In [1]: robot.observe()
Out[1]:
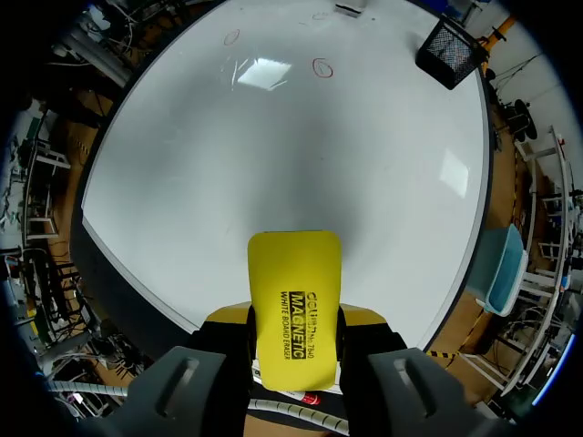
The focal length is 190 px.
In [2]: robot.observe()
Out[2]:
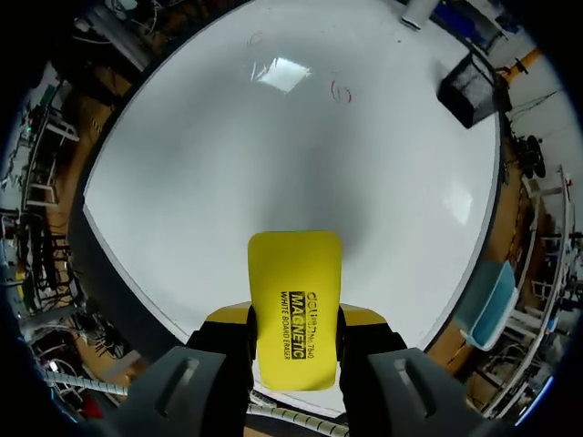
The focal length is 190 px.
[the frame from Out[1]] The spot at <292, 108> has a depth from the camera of 0.17 meters.
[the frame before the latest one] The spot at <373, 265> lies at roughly 0.17 meters from the camera.
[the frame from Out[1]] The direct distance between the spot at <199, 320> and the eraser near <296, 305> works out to 0.15 meters.
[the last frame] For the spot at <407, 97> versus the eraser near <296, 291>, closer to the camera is the eraser near <296, 291>.
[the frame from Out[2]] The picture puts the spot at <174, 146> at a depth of 0.18 meters.
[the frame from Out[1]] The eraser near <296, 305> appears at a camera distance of 0.09 meters.
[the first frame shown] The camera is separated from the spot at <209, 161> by 0.17 meters.
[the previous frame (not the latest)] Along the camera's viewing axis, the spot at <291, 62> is 0.17 meters out.
